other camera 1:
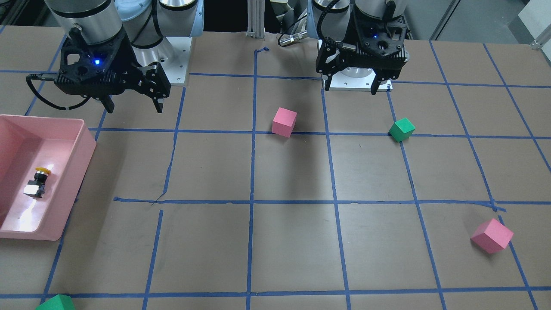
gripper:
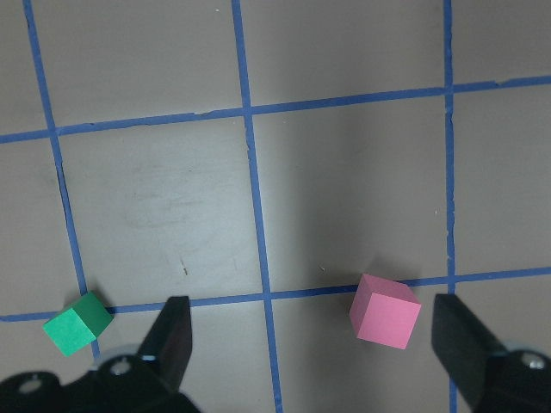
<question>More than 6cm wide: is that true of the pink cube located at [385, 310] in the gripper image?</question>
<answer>Yes.</answer>
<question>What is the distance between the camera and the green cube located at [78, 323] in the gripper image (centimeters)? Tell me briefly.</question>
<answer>About 47.3cm from the camera.</answer>
